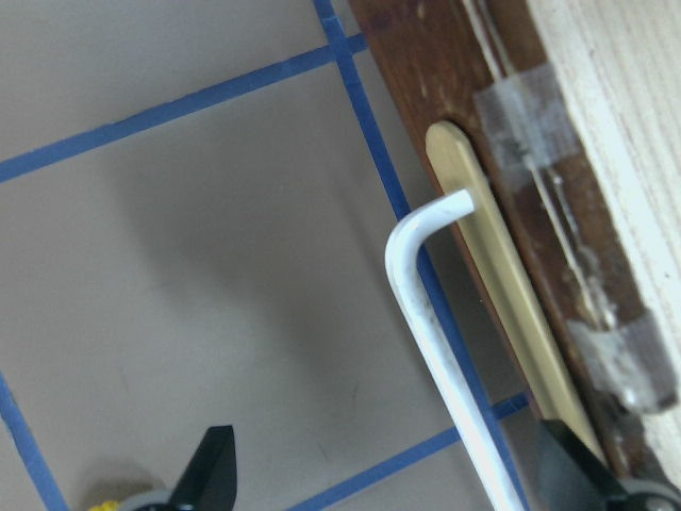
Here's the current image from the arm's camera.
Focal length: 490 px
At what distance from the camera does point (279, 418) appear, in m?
0.285 m

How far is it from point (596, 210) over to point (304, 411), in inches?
8.7 in

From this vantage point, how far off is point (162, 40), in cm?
26.7 cm

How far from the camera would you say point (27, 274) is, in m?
0.259 m

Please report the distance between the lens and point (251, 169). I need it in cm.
27.8 cm

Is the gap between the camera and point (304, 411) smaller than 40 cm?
yes

